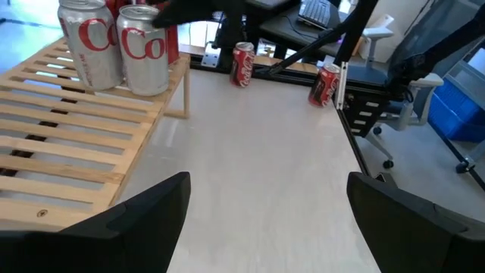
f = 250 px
Query: If the image were rotated 90 degrees clockwise, would the red can near (326,86) be above or below the silver can near (142,39)?
Result: Below.
Query: If the arm must approach the red can near (326,86) from the side without crossing over the silver can near (142,39) in the image, should it come from the left or right?
Result: Right.
